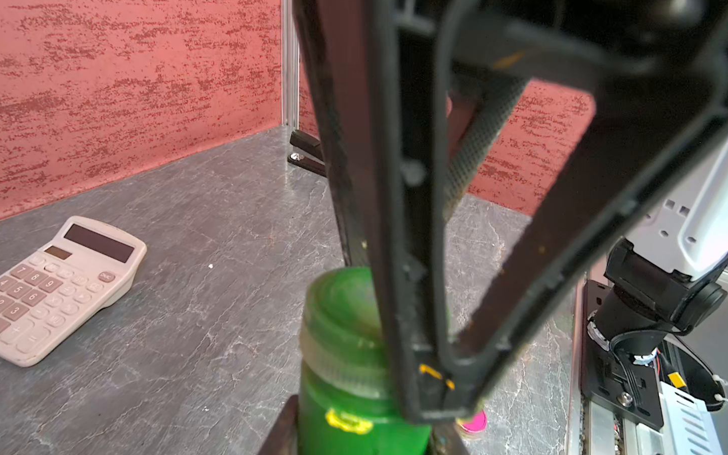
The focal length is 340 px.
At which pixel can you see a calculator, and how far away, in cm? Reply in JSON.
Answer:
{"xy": [49, 290], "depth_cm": 35.0}

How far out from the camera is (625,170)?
5.0cm

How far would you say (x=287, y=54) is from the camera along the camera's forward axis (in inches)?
32.63

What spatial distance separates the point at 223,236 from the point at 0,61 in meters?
0.345

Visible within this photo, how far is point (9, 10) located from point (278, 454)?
62.4 cm

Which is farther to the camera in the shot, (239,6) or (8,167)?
(239,6)

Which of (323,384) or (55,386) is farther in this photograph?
(55,386)

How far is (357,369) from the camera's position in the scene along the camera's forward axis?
0.063 meters

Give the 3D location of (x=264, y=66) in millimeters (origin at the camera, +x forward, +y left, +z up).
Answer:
(790, 237, 358)

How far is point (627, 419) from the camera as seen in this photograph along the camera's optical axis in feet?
1.135

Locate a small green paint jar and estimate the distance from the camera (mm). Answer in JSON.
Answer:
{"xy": [355, 444], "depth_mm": 67}

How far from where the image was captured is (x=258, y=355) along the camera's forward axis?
0.350 m

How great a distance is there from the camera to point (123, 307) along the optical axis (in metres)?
0.372

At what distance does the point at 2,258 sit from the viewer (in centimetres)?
40.3

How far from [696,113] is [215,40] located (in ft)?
2.565

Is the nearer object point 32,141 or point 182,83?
point 32,141

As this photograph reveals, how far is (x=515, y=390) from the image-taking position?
35.7 cm

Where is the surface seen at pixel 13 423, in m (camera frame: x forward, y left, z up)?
(0.274, 0.282, -0.147)

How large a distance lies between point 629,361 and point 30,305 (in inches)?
24.89
